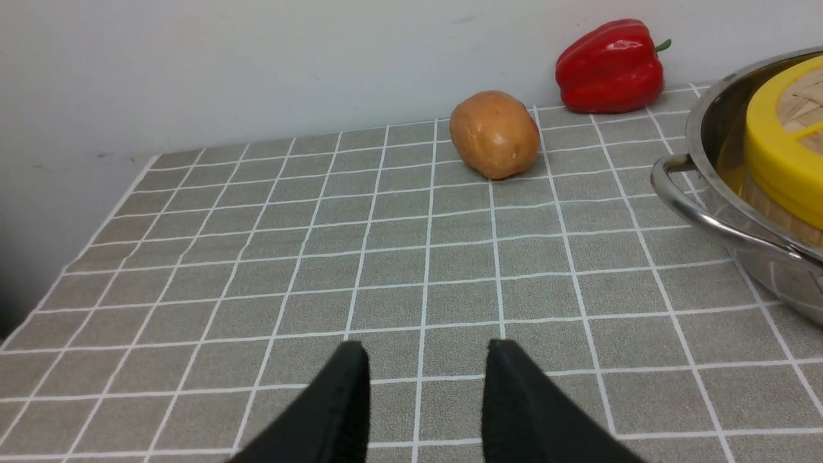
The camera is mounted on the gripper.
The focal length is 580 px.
If the robot shifts sideways to the camera's left, does it go toward or away from the red pepper @ (610, 65)? away from
Which way should the red pepper @ (610, 65) slide to get closer to the centre of the photo, right or left? left
